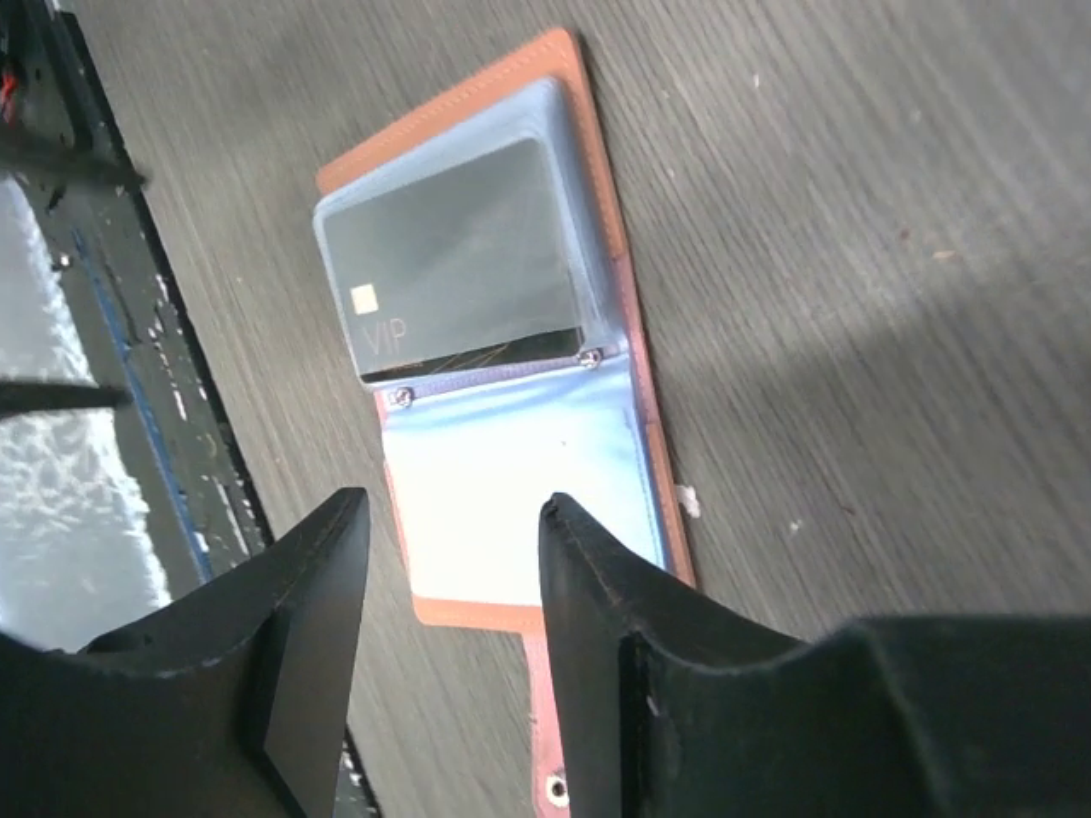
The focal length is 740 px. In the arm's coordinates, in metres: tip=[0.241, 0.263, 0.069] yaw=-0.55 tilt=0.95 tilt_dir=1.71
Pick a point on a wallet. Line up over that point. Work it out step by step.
Wallet: pixel (464, 220)
Where the gripper would land: (599, 455)
Error right in the picture ≈ -0.036 m
Error up in the picture ≈ 0.060 m
Picture right, in the arm's axes = (cos(yaw), sin(yaw)) = (cos(-0.55), sin(-0.55)) = (0.853, -0.523)
Picture up, in the arm's axes = (-sin(yaw), cos(yaw)) = (0.523, 0.853)
Move = error right × picture right + error up × picture up = -0.036 × (0.853, -0.523) + 0.060 × (0.523, 0.853) = (0.001, 0.070) m
New position = tip + move = (0.241, 0.263) + (0.001, 0.070) = (0.242, 0.333) m
Distance to move = √(0.001² + 0.070²) = 0.070 m
Already lined up (within 0.02 m)? 0.070 ≥ 0.02, so no
